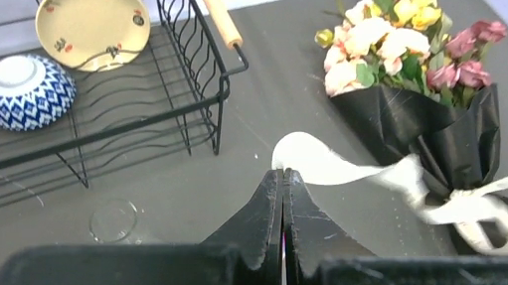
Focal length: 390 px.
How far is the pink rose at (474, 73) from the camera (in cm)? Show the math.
Real span ≈ 4.4 cm
Edges: (459, 75), (488, 73)
Span in pixels = sqrt((488 - 459)^2 + (75 - 73)^2) = 29 px
Distance from the camera = focal length * real span / span in pixels = 390 * 4.4 / 29 = 59.2 cm
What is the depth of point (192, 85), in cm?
61.7
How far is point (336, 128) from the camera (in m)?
0.61
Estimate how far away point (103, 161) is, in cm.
53.4
